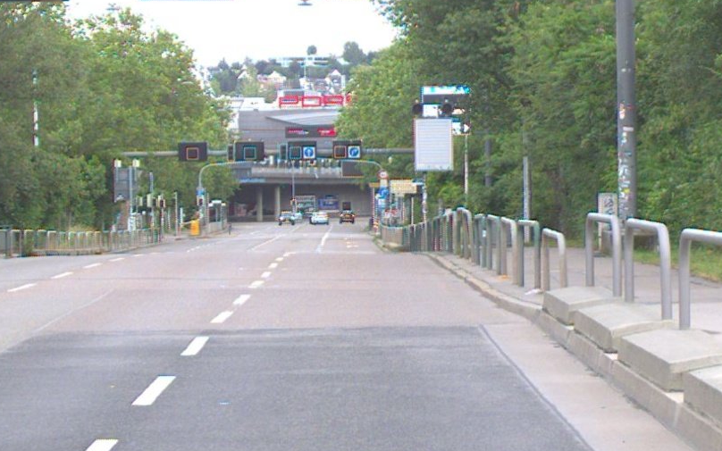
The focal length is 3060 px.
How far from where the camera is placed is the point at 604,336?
24.7m

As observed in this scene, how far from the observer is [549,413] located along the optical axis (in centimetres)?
1921

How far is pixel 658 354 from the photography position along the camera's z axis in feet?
66.3

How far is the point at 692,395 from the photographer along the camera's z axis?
59.3 ft

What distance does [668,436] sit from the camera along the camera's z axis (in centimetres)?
1729

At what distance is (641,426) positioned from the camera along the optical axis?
1799 centimetres
